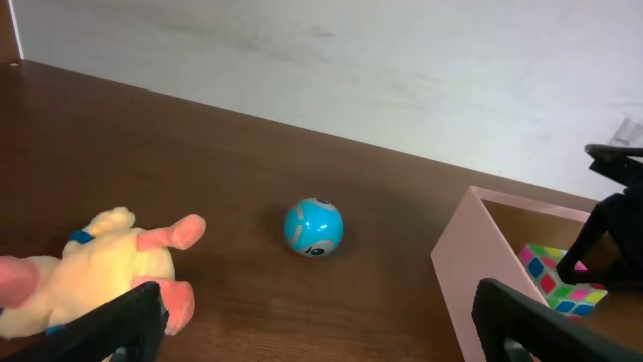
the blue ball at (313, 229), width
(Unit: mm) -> roughly 57 mm
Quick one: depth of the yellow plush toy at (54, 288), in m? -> roughly 0.217 m
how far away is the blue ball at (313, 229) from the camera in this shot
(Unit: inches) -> roughly 12.2 in
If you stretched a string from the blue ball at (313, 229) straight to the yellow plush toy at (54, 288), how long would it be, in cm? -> roughly 19.7 cm
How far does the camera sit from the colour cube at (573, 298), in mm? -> roughly 329 mm
